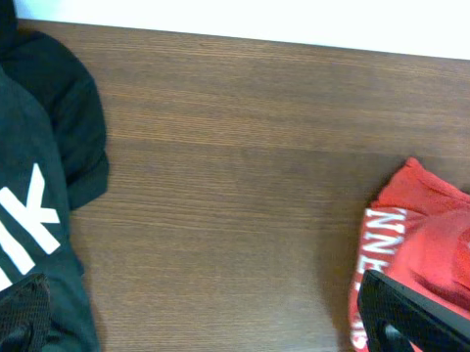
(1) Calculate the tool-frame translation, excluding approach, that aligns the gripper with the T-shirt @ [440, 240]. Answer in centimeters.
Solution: right: 24.3; down: 13.2
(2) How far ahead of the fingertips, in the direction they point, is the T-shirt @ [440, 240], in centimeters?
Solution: 19.5
